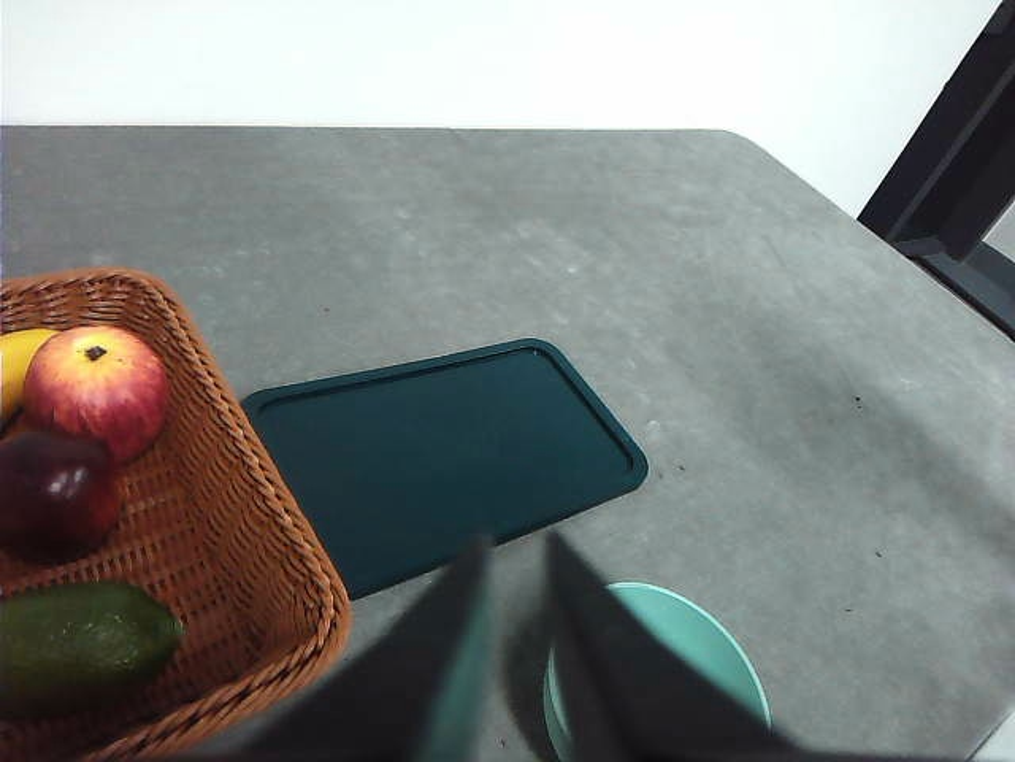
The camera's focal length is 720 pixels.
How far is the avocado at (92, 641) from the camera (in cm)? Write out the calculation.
Real span ≈ 5.2 cm
Edges: (92, 581), (92, 708)
Span in the image = 708 − 581 = 127 px
Distance = focal length × real span / span in the image = 720 × 5.2 / 127 = 29.5 cm
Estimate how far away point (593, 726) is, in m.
0.083
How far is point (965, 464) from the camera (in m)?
0.680
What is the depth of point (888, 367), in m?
0.765
